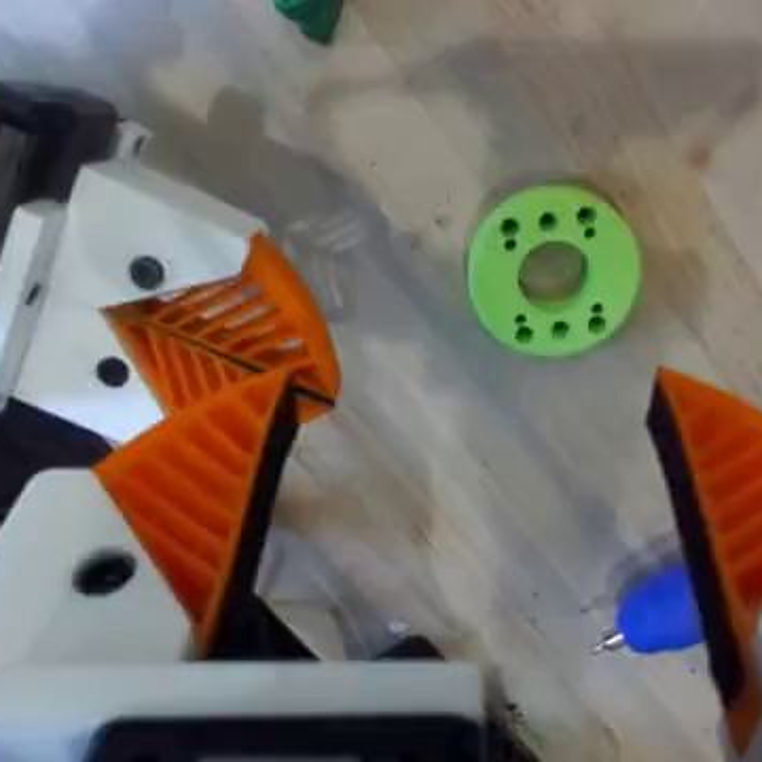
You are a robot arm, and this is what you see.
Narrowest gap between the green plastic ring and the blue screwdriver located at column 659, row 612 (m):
0.150 m
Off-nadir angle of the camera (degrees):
22 degrees
